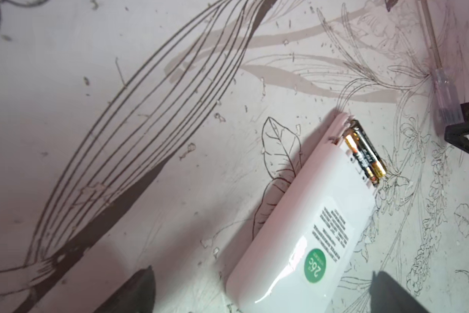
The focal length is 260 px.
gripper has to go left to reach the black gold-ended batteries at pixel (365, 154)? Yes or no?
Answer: No.
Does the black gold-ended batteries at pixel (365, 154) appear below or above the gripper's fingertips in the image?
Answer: In the image, the black gold-ended batteries at pixel (365, 154) is above the gripper's fingertips.
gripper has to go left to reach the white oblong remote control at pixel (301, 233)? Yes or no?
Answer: No.
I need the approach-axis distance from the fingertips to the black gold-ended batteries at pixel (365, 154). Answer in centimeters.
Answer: 8.6 cm in the pointing direction.
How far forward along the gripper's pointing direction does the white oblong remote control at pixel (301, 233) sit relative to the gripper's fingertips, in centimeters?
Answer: 3.6 cm along the approach axis.
